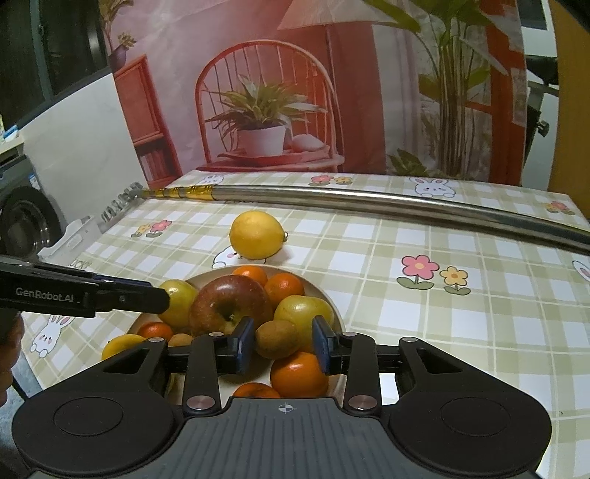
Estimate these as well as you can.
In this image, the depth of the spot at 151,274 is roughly 358 mm.
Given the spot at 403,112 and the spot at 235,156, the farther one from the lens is the spot at 235,156.
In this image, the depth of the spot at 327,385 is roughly 167 mm.
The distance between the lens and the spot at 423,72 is 481 mm.
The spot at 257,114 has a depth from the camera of 700 mm.
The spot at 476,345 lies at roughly 184 mm from the camera.
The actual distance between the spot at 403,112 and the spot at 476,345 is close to 596 mm.
